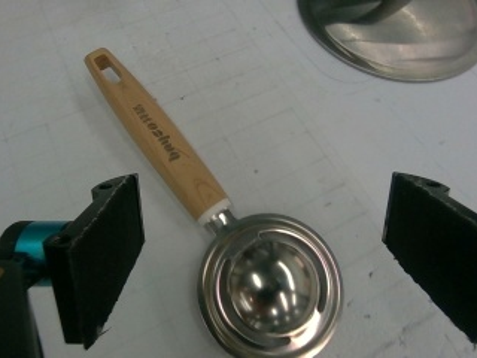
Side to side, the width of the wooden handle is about 2 centimeters.
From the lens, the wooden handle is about 17 centimeters away.
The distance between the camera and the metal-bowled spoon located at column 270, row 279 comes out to 16 centimeters.
